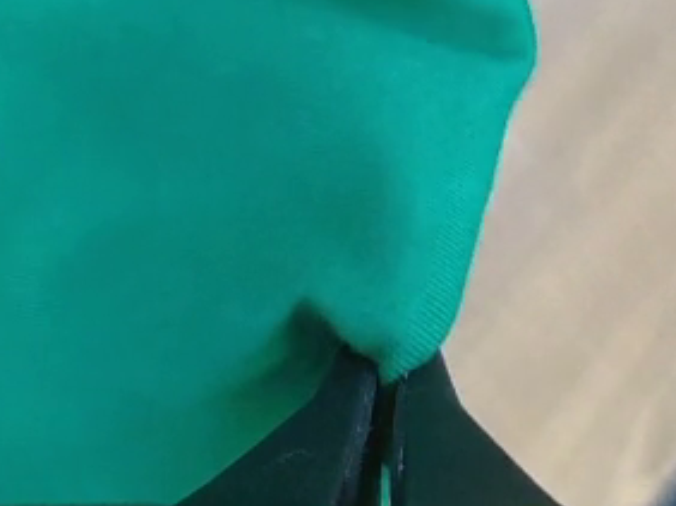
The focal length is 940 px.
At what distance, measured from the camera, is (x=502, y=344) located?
271 mm

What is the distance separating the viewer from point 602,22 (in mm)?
259

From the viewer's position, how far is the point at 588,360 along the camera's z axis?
290 mm

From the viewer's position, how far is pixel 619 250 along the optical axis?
28.5 centimetres

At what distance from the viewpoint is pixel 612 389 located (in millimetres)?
298

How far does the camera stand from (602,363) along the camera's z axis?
293mm

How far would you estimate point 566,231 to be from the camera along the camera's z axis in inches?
10.74
